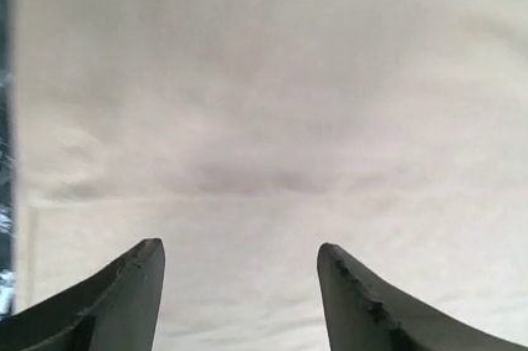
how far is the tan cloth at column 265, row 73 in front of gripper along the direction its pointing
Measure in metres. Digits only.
0.074
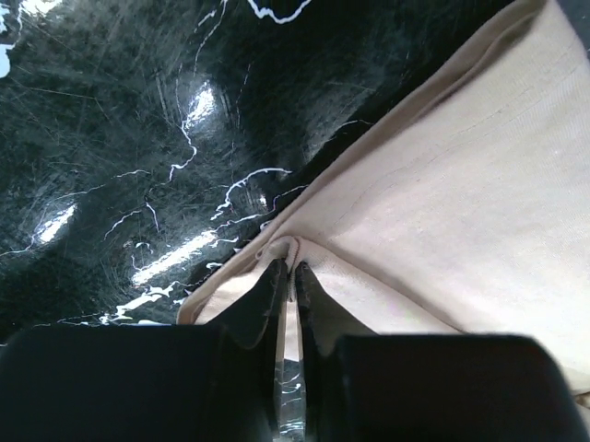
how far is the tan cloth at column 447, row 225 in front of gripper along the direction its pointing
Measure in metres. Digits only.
0.015
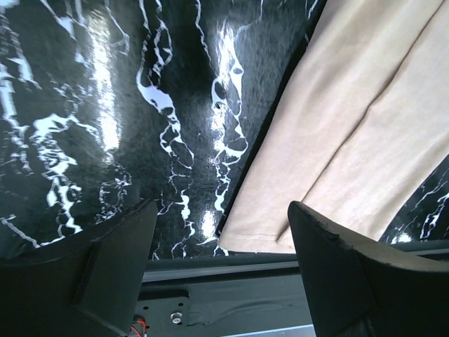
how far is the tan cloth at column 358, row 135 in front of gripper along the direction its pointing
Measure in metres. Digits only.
0.110
